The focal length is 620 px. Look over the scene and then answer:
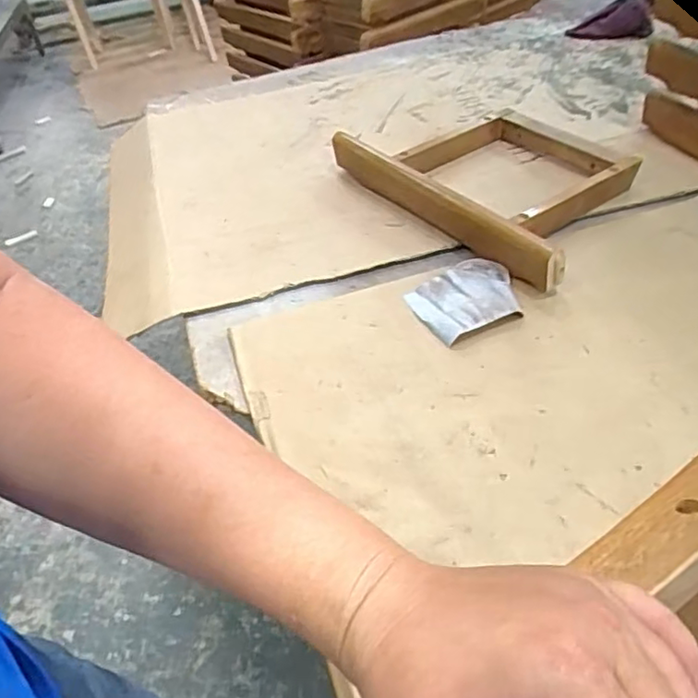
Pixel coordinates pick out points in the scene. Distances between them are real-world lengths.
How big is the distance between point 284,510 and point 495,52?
1418mm

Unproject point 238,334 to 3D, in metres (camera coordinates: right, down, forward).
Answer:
(-0.146, -0.019, 0.823)

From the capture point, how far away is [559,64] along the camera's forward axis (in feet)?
4.341

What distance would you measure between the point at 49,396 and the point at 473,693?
0.190m

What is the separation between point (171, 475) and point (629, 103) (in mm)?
1189

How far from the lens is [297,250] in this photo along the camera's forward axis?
3.106ft

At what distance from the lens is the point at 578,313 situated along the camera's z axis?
0.791m

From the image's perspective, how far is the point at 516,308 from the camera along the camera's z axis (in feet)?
2.568

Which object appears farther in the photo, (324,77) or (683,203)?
(324,77)

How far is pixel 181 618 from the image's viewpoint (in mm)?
1227

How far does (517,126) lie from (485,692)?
1.045 meters

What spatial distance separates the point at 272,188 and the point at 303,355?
456mm

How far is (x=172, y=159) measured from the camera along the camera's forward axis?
1.332 m

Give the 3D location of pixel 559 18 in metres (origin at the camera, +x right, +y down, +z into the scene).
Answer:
(0.505, -0.792, 1.487)

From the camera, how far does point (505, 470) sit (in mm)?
645

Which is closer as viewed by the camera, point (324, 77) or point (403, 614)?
point (403, 614)

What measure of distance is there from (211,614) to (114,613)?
199mm

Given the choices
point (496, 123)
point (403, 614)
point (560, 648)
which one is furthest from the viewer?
point (496, 123)

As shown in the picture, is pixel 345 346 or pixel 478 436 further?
pixel 345 346

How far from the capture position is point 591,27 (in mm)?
1404

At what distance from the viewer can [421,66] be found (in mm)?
1400

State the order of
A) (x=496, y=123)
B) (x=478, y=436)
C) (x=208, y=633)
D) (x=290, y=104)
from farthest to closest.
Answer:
(x=290, y=104), (x=208, y=633), (x=496, y=123), (x=478, y=436)

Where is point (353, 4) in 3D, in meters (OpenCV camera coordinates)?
(0.011, -0.930, 1.676)
